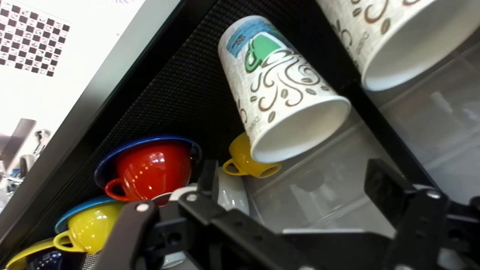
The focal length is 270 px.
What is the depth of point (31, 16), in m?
0.753
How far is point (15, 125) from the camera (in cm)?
116.4
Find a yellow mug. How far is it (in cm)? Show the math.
Location: (249, 167)
Opposite edges: (229, 147), (264, 177)
Span in the image = √((264 - 229)² + (177 - 147)²) = 46 px
Actual span ≈ 7.6 cm
Depth = focal length · actual span / span in the image = 270 · 7.6 / 46 = 44.6 cm
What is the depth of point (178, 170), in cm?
33.9
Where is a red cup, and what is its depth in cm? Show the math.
Location: (154, 165)
Opposite edges: (117, 173), (191, 167)
Span in the image = √((191 - 117)² + (173 - 167)²) = 74 px
Actual span ≈ 8.8 cm
Depth = focal length · actual span / span in the image = 270 · 8.8 / 74 = 32.1 cm
